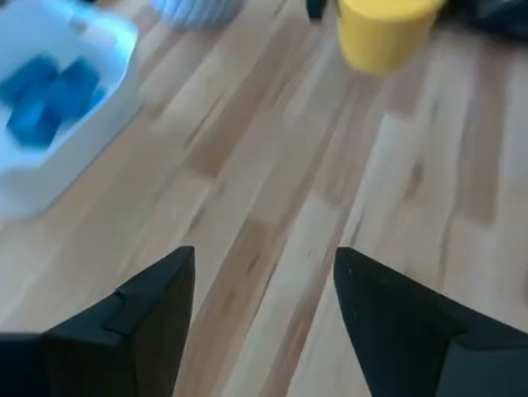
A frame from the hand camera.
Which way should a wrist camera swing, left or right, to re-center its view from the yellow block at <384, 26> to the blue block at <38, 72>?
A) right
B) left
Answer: B
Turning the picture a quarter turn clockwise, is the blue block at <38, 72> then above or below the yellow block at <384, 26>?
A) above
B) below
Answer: A
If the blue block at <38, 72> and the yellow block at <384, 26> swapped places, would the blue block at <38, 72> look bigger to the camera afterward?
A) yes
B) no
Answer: A
